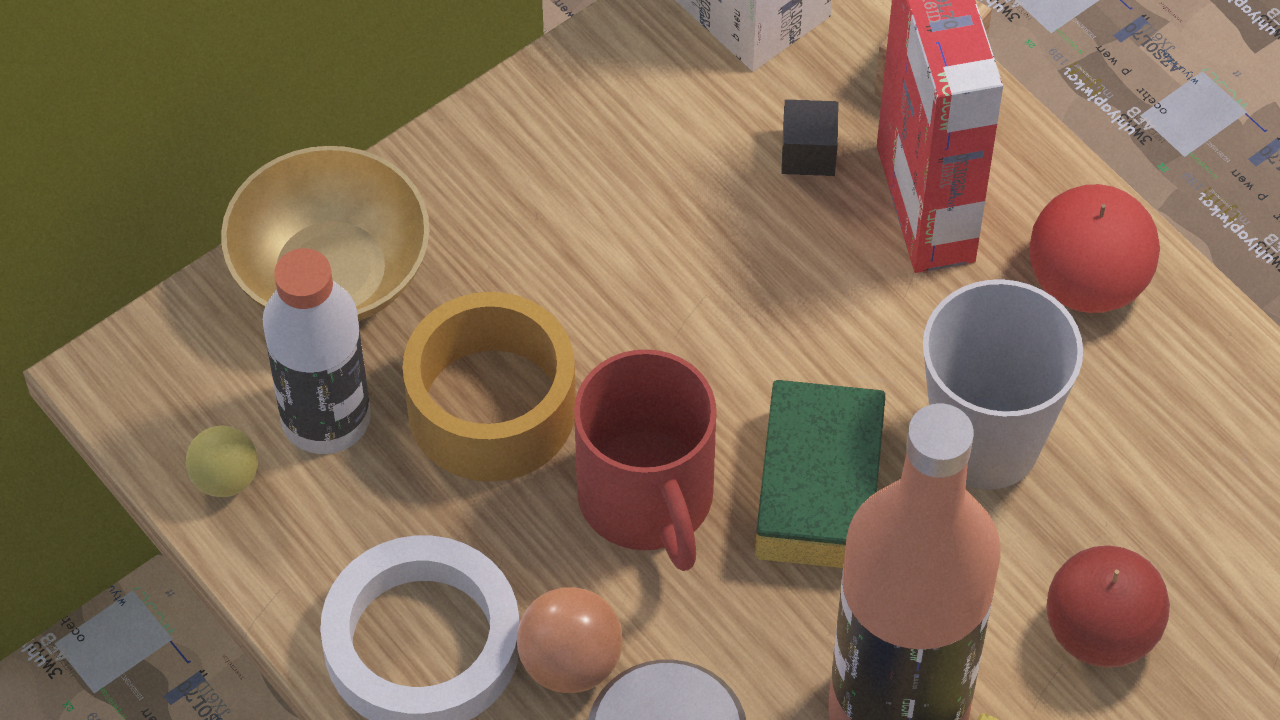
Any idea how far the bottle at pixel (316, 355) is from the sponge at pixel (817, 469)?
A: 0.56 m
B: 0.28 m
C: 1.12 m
B
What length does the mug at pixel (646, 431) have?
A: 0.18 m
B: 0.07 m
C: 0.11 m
C
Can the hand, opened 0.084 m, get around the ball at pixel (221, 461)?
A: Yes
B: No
A
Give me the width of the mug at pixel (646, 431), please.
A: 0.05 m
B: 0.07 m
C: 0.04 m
B
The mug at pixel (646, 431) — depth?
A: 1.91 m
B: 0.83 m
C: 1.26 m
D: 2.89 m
A
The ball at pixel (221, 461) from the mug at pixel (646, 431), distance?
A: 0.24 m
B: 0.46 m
A
